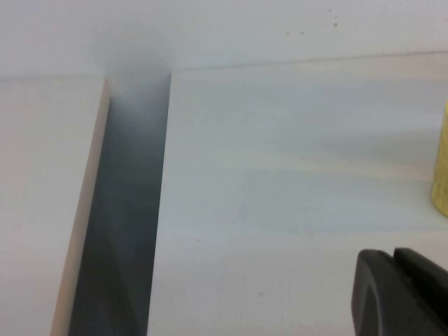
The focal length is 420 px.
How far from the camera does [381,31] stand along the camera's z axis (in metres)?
0.577

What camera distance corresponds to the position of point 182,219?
359 millimetres

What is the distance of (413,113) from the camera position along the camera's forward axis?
473 mm

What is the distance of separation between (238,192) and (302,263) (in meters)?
0.094

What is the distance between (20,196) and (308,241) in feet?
0.914

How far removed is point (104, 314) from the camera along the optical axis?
3.121 ft

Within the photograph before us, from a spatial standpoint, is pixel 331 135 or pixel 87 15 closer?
pixel 331 135

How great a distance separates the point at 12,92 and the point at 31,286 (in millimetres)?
359

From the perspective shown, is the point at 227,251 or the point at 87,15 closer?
the point at 227,251

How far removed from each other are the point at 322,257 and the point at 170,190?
5.94 inches

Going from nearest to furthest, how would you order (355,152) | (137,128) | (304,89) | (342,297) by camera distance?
(342,297), (355,152), (304,89), (137,128)

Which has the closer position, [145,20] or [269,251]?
[269,251]

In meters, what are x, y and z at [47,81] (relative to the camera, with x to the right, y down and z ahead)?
(-0.249, -0.133, 0.611)

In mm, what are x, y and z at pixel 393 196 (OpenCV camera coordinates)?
(148, 20, 367)

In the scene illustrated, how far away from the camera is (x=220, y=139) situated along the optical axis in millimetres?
451

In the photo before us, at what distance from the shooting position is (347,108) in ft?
1.597

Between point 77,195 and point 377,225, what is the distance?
0.902 ft

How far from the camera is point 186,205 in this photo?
373mm

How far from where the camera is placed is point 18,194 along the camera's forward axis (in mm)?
418

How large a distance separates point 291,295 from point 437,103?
323mm

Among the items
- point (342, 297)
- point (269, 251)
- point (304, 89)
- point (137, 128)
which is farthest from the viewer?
point (137, 128)

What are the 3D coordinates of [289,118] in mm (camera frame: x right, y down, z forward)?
(78, -62, 477)

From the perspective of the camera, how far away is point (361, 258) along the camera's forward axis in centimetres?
10.8
